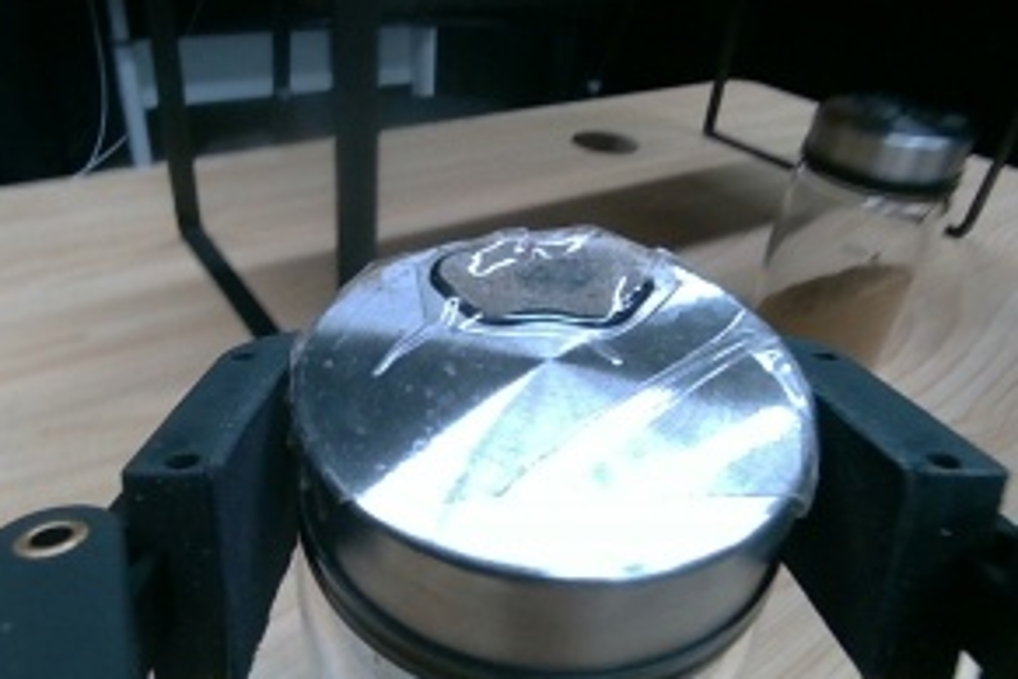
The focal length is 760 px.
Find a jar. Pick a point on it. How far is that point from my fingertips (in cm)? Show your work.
Where the fingertips would meet: at (515, 395), depth ≈ 11.4 cm
Jar: at (855, 232), depth ≈ 20.3 cm
Forward = object depth − fingertip depth = 20.3 − 11.4 = 8.9 cm
Right of the fingertips ≈ 9.9 cm
Down from the fingertips ≈ -3.8 cm
Straight-line distance = √(forward² + right² + down²) = √(8.9² + 9.9² + (-3.8)²) = 13.8 cm
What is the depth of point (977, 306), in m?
0.30
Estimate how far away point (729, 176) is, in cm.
39.4
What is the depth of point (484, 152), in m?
0.40
